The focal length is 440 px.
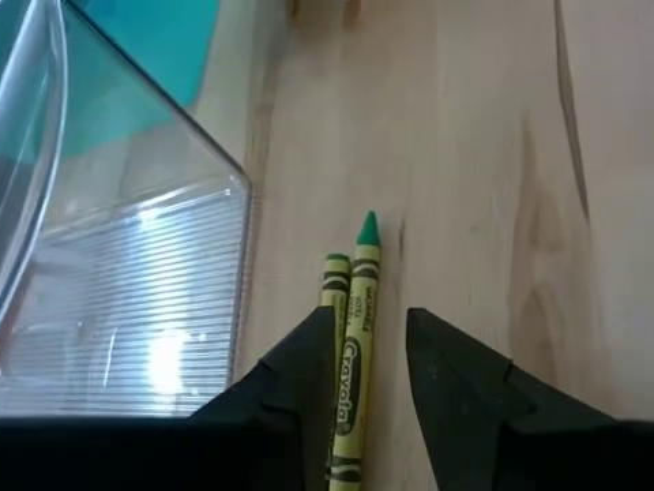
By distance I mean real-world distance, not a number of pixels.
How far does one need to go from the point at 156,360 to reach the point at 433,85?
0.527 ft

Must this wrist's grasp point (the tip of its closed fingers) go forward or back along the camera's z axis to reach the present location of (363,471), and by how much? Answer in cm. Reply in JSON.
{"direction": "forward", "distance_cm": 2.1}

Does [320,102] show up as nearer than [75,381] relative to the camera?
Yes

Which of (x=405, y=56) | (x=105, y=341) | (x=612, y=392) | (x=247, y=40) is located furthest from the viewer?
(x=247, y=40)

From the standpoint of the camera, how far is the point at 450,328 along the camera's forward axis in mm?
92

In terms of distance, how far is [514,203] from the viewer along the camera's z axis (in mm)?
135

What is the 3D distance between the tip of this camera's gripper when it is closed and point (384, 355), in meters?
0.034

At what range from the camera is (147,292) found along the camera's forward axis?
209 millimetres

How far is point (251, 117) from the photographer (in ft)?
0.704

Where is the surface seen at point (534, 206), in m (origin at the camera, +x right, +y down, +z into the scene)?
(0.062, -0.012, 0.132)

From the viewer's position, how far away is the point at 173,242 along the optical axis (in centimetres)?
21.2

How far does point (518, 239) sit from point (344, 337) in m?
0.062

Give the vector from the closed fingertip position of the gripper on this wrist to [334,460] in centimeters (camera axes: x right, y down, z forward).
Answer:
(-0.9, 4.4, 2.1)

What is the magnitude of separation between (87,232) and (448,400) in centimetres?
24.1

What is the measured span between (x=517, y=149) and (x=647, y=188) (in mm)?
38

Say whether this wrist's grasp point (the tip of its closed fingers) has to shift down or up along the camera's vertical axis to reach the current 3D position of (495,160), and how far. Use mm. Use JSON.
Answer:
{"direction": "up", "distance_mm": 48}

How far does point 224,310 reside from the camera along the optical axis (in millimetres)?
180

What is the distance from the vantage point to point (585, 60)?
0.456 feet

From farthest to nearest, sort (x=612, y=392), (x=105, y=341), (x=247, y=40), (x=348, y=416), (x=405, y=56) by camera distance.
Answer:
(x=247, y=40) > (x=105, y=341) > (x=405, y=56) > (x=348, y=416) > (x=612, y=392)

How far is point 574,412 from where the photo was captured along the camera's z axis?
0.059 m

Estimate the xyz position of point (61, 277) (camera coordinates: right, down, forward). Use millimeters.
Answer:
(-152, 18, 252)

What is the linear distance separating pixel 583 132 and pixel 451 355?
0.093 m

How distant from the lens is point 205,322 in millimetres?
184

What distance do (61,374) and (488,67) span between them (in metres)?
0.240

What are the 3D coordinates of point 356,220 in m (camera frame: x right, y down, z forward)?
(0.011, -0.009, 0.163)

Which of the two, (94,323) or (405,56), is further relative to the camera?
(94,323)

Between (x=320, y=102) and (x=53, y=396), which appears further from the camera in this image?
(x=53, y=396)
